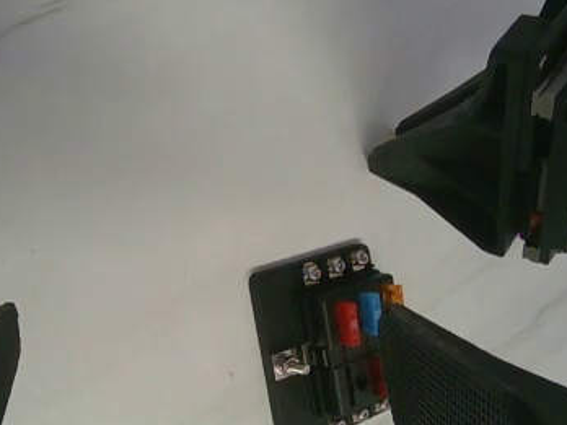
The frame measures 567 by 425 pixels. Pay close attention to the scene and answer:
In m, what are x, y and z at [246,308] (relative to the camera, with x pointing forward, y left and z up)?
(0.284, 0.017, -0.043)

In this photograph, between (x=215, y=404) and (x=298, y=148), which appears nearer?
(x=215, y=404)

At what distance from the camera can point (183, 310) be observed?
0.265 m

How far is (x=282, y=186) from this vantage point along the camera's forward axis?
0.299m

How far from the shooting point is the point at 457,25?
37.8cm

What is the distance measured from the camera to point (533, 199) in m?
0.262

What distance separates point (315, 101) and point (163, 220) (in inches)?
3.93

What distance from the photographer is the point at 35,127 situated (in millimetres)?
230

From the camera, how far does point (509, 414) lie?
0.307 ft

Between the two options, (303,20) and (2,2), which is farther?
(303,20)

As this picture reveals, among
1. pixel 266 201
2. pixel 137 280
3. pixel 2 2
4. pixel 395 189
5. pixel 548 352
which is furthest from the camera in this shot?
pixel 548 352

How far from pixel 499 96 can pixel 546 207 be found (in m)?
0.046

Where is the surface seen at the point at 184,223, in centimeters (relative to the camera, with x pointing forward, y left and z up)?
(26.7, 4.2, -0.5)

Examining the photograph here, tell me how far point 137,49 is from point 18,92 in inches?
2.10

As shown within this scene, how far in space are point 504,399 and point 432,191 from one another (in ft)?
0.716

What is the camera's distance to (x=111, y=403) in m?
0.244

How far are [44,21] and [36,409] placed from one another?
0.146m

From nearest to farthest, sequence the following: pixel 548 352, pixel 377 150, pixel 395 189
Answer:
pixel 377 150, pixel 395 189, pixel 548 352

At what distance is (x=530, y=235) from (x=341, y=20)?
13.7cm

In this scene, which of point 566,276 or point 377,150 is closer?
point 377,150

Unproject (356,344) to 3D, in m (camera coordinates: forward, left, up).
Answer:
(0.284, -0.031, -0.058)

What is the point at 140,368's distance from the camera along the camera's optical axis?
25.2 cm

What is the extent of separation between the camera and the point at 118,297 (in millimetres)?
247
